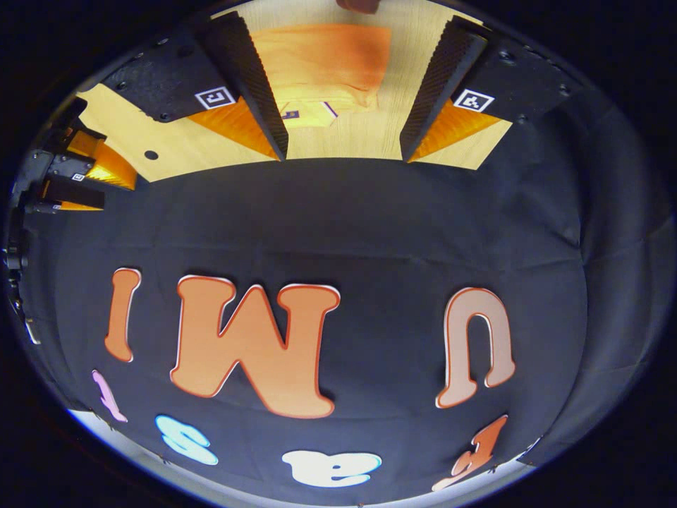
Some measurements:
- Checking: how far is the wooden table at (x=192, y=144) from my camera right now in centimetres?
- about 45.4cm
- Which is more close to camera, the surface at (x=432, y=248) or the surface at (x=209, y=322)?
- the surface at (x=209, y=322)
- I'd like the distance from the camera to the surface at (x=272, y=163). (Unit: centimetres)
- about 57.1cm
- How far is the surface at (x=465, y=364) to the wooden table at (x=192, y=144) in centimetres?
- about 91.6cm
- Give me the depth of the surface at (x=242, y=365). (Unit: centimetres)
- about 36.3cm
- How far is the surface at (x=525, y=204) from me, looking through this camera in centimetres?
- about 46.6cm
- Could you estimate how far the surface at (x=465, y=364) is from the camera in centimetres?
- about 37.9cm
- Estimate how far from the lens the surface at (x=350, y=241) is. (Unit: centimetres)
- about 47.9cm
